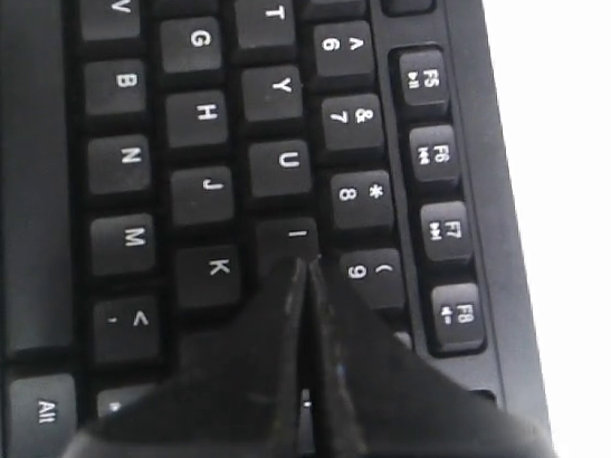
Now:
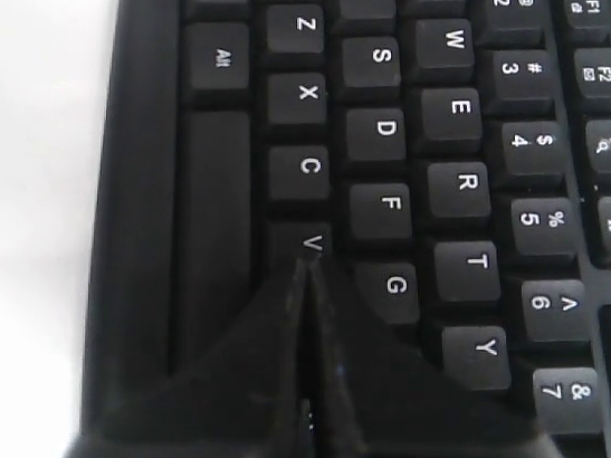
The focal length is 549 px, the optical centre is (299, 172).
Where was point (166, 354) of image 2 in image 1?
out of view
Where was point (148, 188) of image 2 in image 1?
out of view
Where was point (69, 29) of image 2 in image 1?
out of view
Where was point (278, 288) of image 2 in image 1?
on the gripper
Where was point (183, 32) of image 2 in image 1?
out of view
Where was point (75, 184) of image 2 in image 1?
out of view
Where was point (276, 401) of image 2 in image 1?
on the gripper
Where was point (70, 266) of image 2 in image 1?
out of view
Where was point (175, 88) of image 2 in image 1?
out of view
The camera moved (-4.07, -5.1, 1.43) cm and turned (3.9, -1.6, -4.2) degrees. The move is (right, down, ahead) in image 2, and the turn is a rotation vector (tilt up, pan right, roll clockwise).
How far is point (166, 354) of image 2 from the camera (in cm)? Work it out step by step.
In image 1: out of view, so can't triangulate
Estimated depth ≈ 12.4 cm
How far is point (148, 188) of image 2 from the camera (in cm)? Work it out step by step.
In image 1: out of view, so can't triangulate
Estimated depth ≈ 13.4 cm
